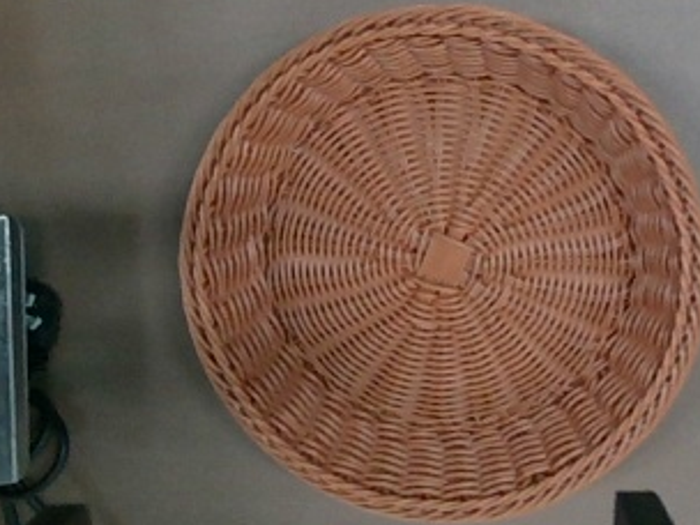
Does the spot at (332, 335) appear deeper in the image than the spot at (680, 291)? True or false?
true
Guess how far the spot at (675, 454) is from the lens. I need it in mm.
551 millimetres
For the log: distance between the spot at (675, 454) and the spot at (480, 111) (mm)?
251 millimetres
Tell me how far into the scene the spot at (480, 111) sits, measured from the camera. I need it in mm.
508 millimetres
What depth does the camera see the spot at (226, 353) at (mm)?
534 millimetres
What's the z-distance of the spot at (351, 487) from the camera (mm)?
536 millimetres
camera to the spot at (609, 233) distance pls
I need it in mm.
510 millimetres
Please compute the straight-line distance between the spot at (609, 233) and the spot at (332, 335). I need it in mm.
178 millimetres
